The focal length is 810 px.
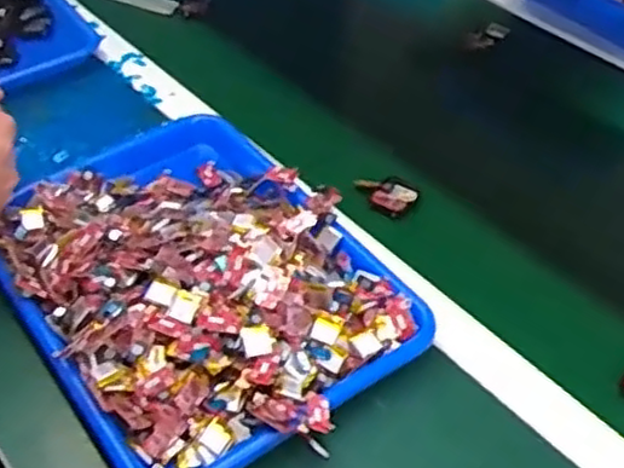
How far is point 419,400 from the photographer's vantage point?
22.34 inches

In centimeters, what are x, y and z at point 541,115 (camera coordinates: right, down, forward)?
(30.7, -15.9, 109.4)

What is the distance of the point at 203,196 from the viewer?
2.246ft

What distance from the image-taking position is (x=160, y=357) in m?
0.553

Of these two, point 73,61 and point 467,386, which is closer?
point 467,386

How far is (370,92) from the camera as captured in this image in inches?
42.11

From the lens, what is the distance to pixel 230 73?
1002 millimetres

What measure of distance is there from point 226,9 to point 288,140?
0.630 feet

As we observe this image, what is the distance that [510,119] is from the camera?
1099mm

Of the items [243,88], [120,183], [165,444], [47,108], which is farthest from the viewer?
[243,88]

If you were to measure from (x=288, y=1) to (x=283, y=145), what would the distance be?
0.606 feet

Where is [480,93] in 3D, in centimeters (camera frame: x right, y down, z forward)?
(22.5, -18.7, 108.8)

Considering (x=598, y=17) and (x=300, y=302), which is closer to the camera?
(x=300, y=302)

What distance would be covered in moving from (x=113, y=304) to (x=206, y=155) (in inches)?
8.90

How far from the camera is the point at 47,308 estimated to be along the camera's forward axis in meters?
0.582

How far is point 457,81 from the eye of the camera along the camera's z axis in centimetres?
108.0

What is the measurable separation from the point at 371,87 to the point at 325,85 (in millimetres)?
62

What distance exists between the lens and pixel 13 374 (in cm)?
61.0

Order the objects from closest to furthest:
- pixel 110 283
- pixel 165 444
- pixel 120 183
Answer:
pixel 165 444, pixel 110 283, pixel 120 183

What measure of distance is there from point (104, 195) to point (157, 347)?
0.609 feet

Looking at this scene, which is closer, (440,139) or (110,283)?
(110,283)

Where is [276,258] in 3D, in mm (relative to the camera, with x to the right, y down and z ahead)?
(-26, 18, 594)

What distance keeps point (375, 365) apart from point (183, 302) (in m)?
0.142
